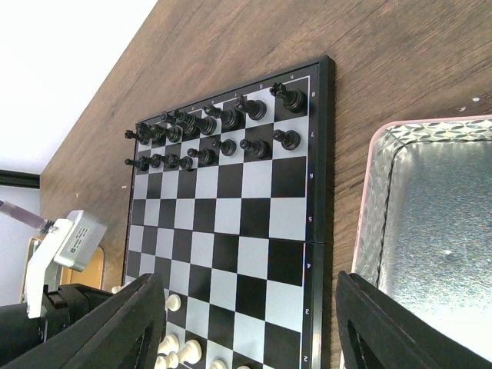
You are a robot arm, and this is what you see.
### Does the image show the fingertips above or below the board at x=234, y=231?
Below

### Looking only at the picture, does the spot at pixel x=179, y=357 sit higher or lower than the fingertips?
Lower

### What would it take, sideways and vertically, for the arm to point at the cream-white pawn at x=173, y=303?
7.6 centimetres to the left / 16.5 centimetres down

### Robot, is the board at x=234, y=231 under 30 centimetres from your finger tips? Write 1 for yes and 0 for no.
1

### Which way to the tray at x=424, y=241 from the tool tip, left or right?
Right

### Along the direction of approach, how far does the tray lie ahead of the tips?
7.7 centimetres

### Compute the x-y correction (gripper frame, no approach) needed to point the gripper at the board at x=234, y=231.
1.2 centimetres to the left / 7.7 centimetres down

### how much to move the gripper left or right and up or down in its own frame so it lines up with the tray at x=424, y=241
10.6 centimetres to the right / 3.6 centimetres down

